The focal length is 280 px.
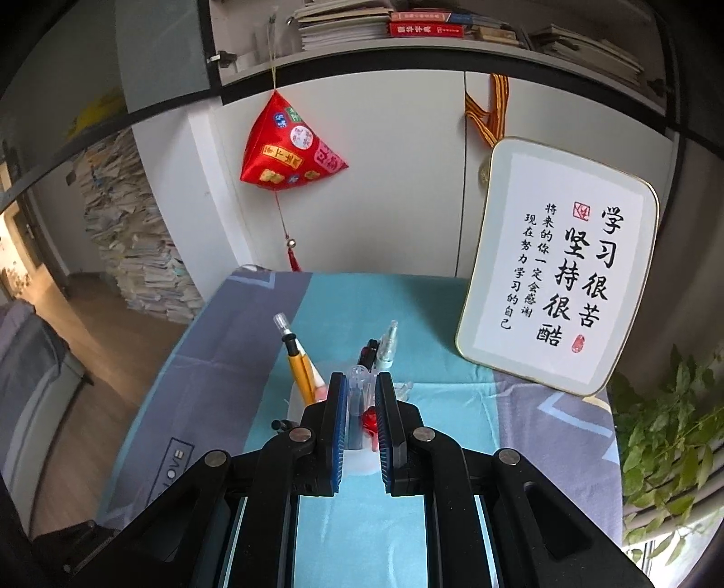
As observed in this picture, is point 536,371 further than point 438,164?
No

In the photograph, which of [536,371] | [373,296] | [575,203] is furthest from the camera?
[373,296]

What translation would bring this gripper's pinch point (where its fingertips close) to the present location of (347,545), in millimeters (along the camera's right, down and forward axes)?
(-12, 162, 43)

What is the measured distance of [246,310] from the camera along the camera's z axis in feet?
1.295

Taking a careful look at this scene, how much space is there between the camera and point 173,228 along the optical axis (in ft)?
2.089

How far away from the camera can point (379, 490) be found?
208 mm

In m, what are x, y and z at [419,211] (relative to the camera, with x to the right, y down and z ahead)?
(0.122, -0.201, 0.543)

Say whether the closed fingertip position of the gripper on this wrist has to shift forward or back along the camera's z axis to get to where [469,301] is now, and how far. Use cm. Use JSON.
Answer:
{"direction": "forward", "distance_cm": 14.5}

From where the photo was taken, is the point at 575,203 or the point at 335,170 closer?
the point at 575,203

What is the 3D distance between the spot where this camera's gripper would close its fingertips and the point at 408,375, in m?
0.174

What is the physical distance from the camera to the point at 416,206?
53.6cm

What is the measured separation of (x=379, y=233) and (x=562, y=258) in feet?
1.411

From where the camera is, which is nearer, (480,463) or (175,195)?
(480,463)

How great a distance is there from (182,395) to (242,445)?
11.8 cm

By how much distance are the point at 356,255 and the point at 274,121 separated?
36.2 centimetres

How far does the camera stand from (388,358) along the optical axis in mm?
176

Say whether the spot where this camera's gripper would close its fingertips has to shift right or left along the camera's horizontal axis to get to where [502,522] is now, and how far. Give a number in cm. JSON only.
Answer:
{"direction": "right", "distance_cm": 3.4}

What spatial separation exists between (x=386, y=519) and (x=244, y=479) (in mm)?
189

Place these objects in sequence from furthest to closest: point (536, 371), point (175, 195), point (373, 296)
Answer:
1. point (175, 195)
2. point (373, 296)
3. point (536, 371)

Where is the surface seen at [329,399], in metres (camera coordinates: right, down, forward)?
(-0.011, 0.034, 0.100)

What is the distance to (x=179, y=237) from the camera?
0.659m

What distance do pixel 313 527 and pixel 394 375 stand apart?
0.178 m

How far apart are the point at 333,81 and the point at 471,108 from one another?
9.93 inches

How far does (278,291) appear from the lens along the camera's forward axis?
0.418 m

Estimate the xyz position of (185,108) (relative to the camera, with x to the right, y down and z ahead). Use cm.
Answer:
(-36.7, -42.2, 38.5)

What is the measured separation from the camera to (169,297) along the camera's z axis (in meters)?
1.057

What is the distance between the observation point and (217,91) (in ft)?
1.366
